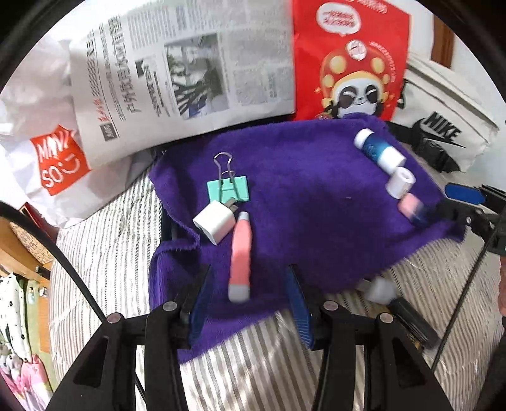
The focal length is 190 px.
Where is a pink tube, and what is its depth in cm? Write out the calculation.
Location: (240, 256)
Opposite edges: (231, 257), (250, 257)
Size in the image = 250 - 231 = 19 px
Physical size ≈ 1.6 cm
Depth = focal length · physical size / size in the image = 190 · 1.6 / 19 = 16.0 cm
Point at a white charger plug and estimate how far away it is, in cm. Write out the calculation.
Location: (213, 224)
Opposite edges: (208, 205), (231, 229)
Size in the image = √((231 - 208)² + (229 - 205)²) = 33 px
Physical size ≈ 3.1 cm
Depth = focal length · physical size / size in the image = 190 · 3.1 / 33 = 17.8 cm
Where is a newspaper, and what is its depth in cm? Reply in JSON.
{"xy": [176, 70], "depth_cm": 15.9}
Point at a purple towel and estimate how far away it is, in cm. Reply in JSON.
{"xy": [300, 202], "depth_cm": 20.3}
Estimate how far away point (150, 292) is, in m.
0.135
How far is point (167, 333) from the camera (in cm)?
5.9
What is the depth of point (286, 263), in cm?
16.8
